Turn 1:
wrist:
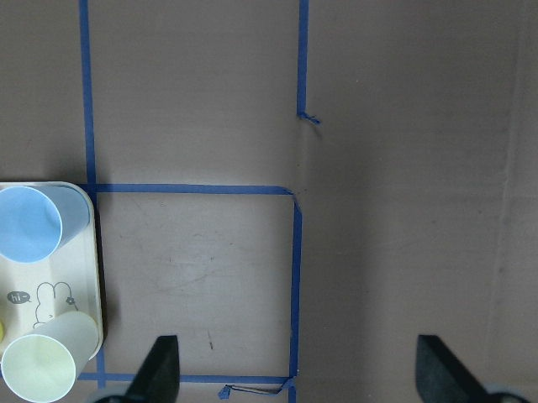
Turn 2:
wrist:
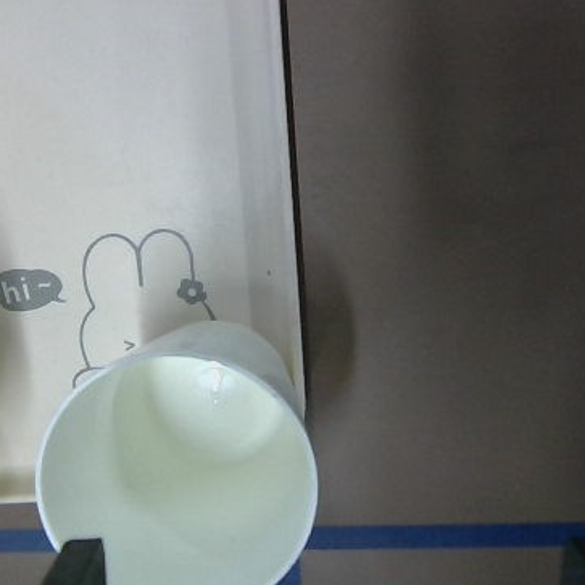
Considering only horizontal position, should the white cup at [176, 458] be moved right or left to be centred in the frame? right
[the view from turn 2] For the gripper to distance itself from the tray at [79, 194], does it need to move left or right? right
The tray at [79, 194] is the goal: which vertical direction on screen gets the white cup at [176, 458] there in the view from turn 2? up
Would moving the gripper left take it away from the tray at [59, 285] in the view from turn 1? no
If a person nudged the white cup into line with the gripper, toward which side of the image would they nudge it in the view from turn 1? right
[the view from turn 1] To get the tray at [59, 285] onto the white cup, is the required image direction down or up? down
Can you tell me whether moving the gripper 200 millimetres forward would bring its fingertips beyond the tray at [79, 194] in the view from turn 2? yes
